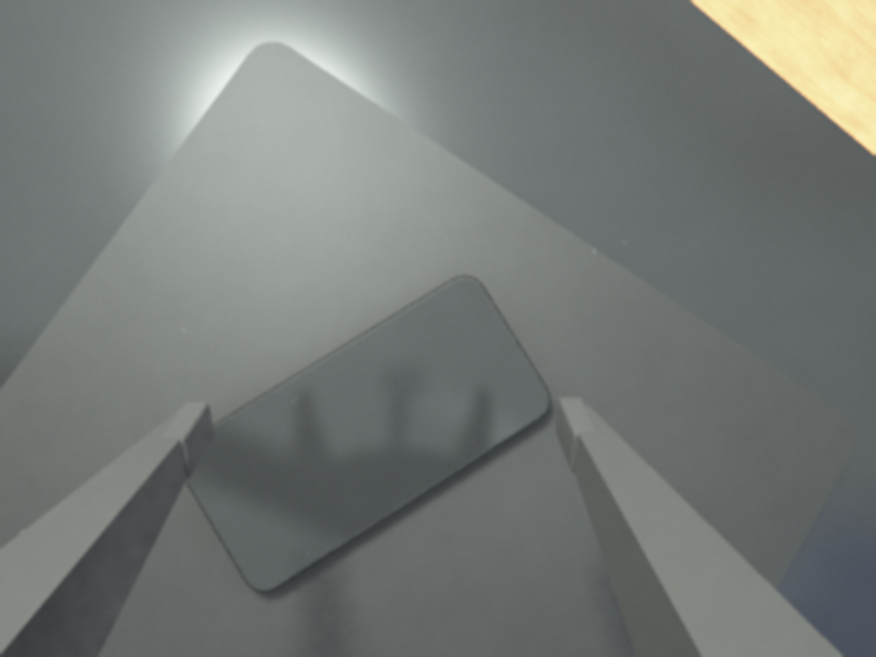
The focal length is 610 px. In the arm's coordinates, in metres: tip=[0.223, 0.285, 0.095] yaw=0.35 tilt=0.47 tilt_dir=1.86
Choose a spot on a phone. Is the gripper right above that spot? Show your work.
Phone: pixel (365, 432)
Spot straight below the gripper: (392, 403)
Offset right in the picture ≈ -0.010 m
Offset up in the picture ≈ -0.011 m
Picture right, in the arm's axes = (cos(yaw), sin(yaw)) = (cos(0.35), sin(0.35)) = (0.939, 0.343)
Picture up, in the arm's axes = (-sin(yaw), cos(yaw)) = (-0.343, 0.939)
Move = offset right × picture right + offset up × picture up = -0.010 × (0.939, 0.343) + (-0.011) × (-0.343, 0.939) = (-0.006, -0.014) m
Goal = tip + move = (0.223, 0.285) + (-0.006, -0.014) = (0.217, 0.271) m
Distance to move = √((-0.006)² + (-0.014)²) = 0.015 m
Lined up (within 0.02 m)? 0.015 < 0.02, so yes
